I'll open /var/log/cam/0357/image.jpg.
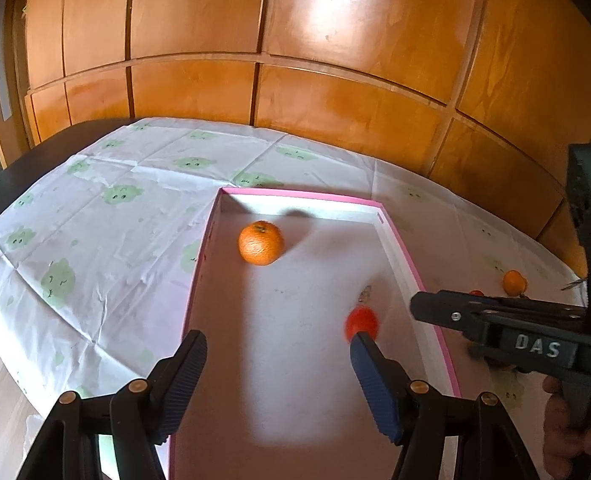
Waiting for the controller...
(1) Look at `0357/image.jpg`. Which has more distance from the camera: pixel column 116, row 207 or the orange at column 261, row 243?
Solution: pixel column 116, row 207
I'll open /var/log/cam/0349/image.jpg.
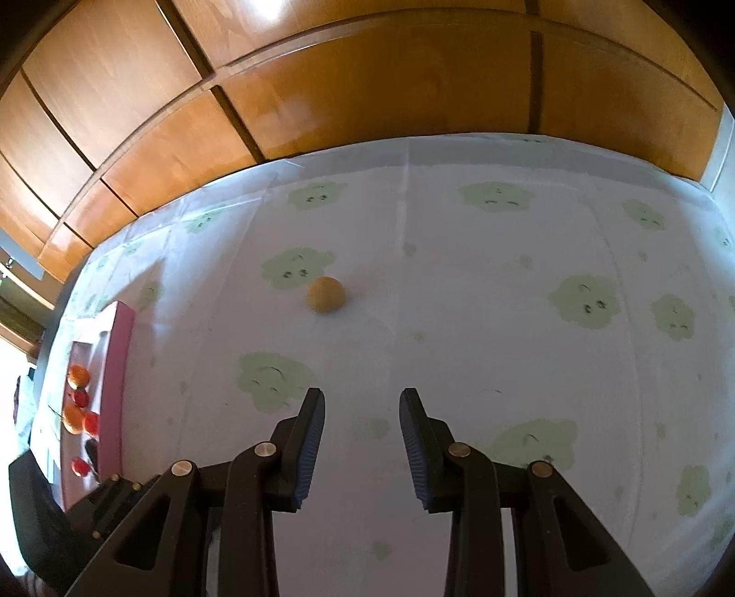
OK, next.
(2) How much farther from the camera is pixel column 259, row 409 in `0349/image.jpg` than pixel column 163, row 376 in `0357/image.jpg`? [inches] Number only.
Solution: 4.5
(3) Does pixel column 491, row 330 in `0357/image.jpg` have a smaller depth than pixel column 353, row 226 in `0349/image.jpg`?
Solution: yes
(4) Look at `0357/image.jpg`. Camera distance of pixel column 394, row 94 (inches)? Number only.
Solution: 16.1
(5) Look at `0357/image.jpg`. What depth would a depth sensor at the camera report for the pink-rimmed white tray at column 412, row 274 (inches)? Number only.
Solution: 8.6
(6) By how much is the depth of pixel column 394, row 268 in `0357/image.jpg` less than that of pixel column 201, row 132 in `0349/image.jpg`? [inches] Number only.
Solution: 1.8
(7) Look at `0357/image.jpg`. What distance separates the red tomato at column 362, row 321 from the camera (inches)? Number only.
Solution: 6.9
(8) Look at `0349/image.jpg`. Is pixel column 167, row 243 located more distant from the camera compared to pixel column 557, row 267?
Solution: yes
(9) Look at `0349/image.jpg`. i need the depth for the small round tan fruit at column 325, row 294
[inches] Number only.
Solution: 7.5
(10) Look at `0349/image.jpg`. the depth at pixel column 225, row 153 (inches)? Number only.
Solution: 13.2
